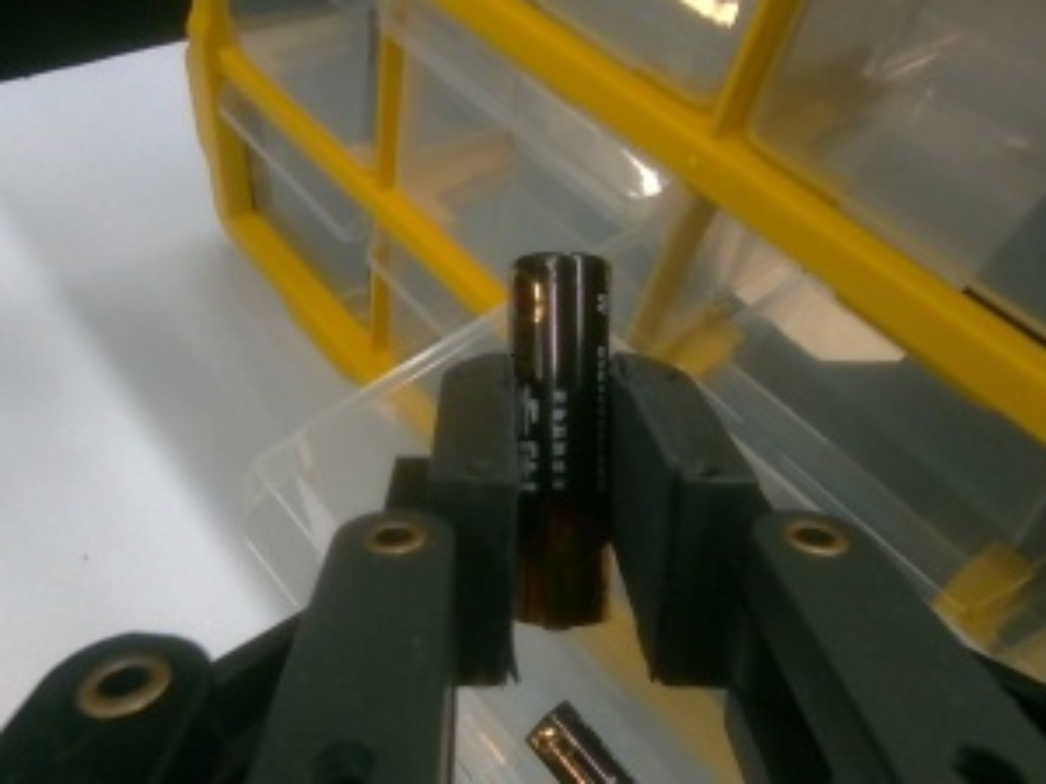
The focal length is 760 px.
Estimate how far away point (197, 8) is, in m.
0.34
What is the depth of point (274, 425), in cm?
35.7
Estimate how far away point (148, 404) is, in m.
0.35
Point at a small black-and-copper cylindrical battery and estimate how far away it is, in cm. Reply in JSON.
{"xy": [557, 281], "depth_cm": 8.9}
